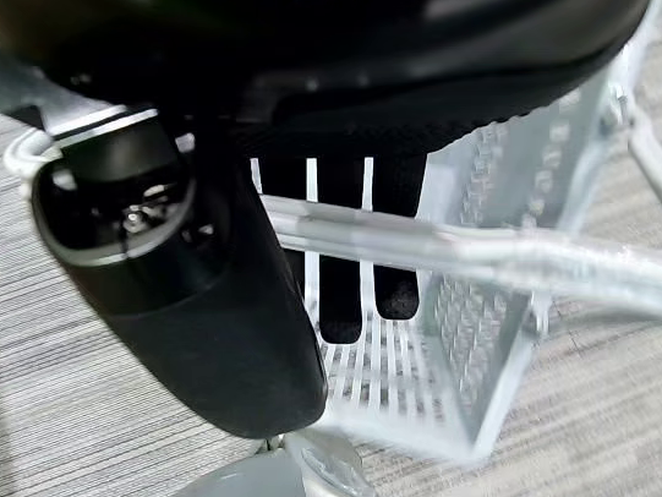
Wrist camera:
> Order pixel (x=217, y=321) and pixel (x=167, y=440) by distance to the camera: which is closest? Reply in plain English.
It's pixel (x=217, y=321).
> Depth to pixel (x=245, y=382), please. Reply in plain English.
Maybe 0.075 meters.
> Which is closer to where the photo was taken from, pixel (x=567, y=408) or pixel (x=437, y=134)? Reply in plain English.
Closer: pixel (x=437, y=134)
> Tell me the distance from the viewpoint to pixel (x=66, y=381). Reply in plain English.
It's about 0.592 meters away.
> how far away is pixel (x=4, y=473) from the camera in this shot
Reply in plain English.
Around 0.546 meters.
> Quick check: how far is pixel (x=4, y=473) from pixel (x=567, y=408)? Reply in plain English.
It comes to 0.891 meters.
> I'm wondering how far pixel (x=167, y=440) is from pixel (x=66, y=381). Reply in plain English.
About 0.208 meters.
